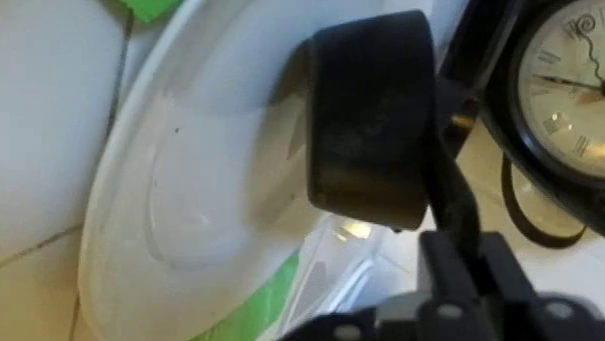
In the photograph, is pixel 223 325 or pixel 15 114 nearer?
pixel 15 114

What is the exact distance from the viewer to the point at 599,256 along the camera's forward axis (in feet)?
1.798

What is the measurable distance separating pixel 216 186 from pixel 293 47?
0.207 ft

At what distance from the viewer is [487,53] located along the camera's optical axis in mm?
450

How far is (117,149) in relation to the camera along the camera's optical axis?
199 mm

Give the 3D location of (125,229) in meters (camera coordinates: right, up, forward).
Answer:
(-0.057, -0.019, 0.239)

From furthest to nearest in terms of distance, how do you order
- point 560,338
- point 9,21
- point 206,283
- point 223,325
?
point 223,325, point 206,283, point 9,21, point 560,338

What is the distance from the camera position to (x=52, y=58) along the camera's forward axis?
0.198 metres

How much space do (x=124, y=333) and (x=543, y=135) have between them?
33.5cm

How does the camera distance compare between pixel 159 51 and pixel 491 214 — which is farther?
pixel 491 214

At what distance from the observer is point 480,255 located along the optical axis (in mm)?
152

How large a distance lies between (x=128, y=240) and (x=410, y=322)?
0.140 metres

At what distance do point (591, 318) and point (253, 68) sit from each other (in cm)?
17.4

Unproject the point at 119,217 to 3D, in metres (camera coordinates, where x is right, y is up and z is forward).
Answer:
(-0.057, -0.015, 0.230)

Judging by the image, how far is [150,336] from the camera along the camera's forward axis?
0.288 metres

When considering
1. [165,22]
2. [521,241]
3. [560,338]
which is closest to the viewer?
[560,338]

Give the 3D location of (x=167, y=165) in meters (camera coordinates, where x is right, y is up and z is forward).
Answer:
(-0.046, 0.002, 0.254)

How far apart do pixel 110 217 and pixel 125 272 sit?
1.50 inches

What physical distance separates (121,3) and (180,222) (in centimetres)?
9.9

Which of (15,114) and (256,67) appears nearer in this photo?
(15,114)

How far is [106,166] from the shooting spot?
0.200 metres

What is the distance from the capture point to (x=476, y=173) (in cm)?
57.4

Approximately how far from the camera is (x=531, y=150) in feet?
1.639
